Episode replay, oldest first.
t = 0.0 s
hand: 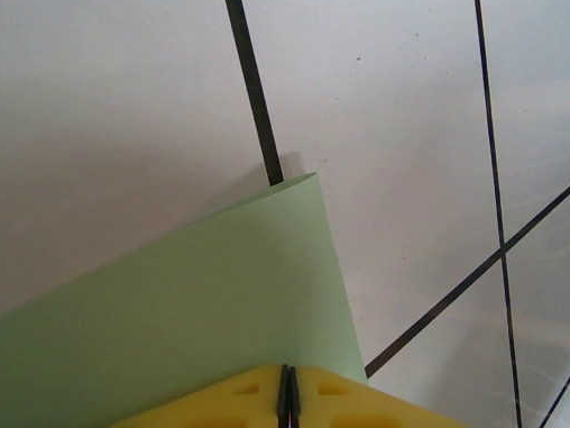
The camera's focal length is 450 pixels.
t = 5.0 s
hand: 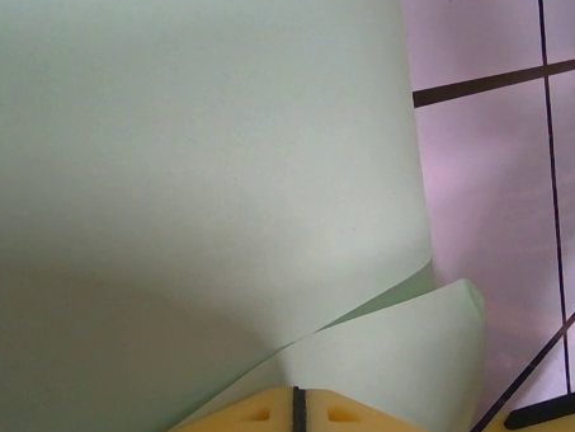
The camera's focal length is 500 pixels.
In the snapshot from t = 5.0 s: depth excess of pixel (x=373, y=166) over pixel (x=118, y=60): 4.0 cm.
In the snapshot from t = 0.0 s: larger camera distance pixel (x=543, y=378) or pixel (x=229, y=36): Pixel (x=543, y=378).
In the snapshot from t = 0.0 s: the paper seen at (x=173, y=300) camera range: 7.6 cm.
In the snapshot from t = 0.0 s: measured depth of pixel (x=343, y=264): 10.9 cm.
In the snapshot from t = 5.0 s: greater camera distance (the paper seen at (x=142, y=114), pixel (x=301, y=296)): Pixel (x=301, y=296).
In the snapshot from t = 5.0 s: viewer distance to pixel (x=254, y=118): 9.0 cm.
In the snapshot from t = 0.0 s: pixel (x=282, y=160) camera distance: 9.5 cm.
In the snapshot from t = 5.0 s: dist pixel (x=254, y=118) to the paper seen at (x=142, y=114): 2.1 cm.
